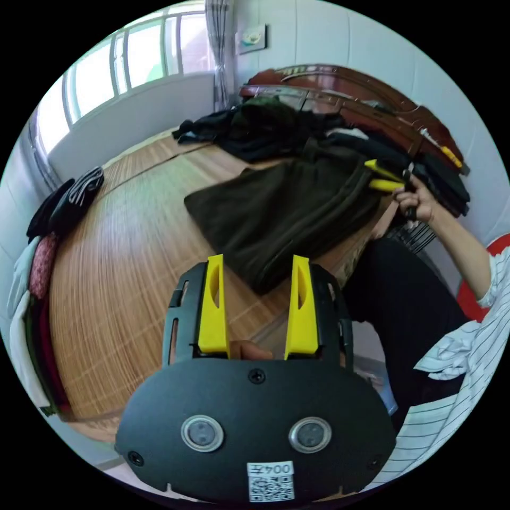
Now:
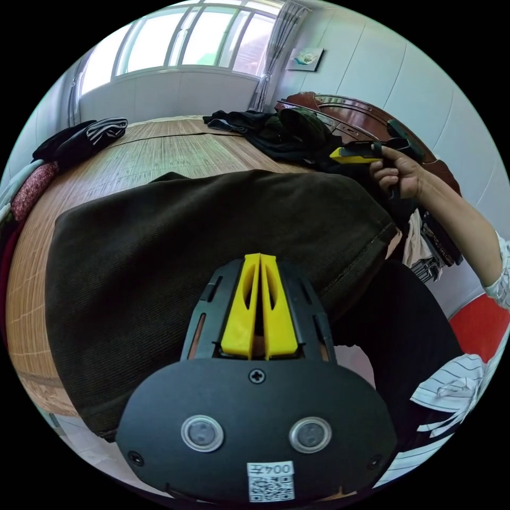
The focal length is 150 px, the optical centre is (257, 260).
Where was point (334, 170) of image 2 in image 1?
[311, 153]
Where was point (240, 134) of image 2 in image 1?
[211, 142]
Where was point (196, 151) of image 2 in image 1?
[173, 181]
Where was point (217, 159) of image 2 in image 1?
[193, 185]
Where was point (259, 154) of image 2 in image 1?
[232, 161]
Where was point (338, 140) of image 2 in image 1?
[309, 118]
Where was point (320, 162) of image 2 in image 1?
[295, 148]
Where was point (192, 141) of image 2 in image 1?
[166, 170]
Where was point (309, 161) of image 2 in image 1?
[285, 150]
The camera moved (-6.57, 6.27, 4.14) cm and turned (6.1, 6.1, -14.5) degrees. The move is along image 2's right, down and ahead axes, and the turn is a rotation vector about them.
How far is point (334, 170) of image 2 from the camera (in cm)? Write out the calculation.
In image 1: (311, 153)
Lens distortion: too large to triangulate
Estimated depth ≈ 51.0 cm
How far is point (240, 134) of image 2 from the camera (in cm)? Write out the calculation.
In image 1: (211, 142)
Lens distortion: too large to triangulate
Estimated depth ≈ 63.4 cm
